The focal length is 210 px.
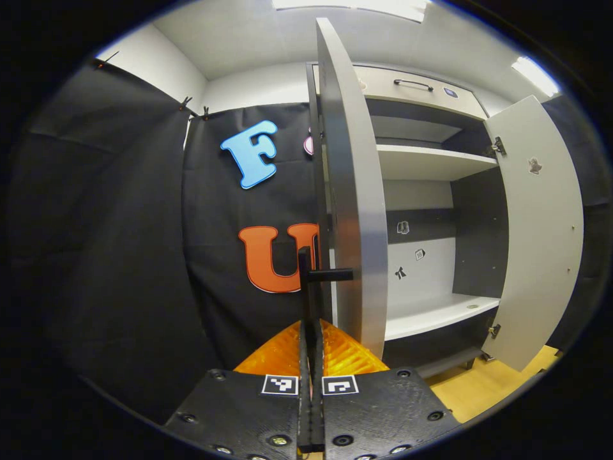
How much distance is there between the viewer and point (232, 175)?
60.7 cm

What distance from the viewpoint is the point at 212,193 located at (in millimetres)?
604

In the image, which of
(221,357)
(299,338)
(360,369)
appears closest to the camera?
(360,369)

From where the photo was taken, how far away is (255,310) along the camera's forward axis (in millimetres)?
603

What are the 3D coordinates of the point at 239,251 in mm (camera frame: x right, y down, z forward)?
(-209, 74, 605)

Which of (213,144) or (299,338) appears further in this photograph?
(213,144)

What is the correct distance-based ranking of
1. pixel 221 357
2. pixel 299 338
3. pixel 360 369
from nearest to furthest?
1. pixel 360 369
2. pixel 299 338
3. pixel 221 357

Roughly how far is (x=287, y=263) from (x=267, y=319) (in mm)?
227

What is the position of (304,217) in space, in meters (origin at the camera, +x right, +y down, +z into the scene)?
(-0.005, -0.043, 0.616)

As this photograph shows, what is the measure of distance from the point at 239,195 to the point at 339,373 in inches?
24.19

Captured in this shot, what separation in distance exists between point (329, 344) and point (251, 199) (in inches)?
22.50

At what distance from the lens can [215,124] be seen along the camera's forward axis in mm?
606

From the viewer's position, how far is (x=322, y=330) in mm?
114

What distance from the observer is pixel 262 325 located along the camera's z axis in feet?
1.974

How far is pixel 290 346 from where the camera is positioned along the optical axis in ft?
0.321

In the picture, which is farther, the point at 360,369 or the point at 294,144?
the point at 294,144

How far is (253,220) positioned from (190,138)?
44.1 cm

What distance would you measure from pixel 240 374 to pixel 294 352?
0.122ft

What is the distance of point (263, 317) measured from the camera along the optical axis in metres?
0.602

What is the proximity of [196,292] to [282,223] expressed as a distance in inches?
15.85

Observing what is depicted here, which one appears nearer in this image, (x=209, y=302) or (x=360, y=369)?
(x=360, y=369)

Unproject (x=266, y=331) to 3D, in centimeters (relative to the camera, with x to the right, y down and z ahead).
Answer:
(-13.9, 38.9, 60.2)

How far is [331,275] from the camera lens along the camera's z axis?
0.413ft
